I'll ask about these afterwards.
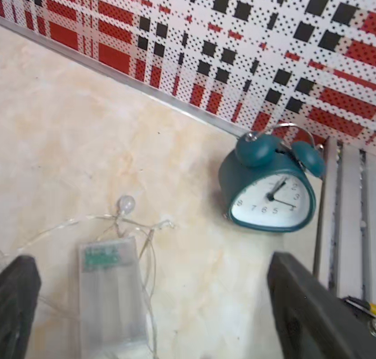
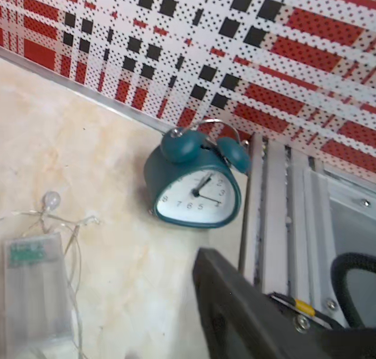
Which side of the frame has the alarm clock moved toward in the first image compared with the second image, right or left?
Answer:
Right.
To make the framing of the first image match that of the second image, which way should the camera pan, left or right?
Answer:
Right.
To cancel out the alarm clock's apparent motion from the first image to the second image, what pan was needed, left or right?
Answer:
Left.
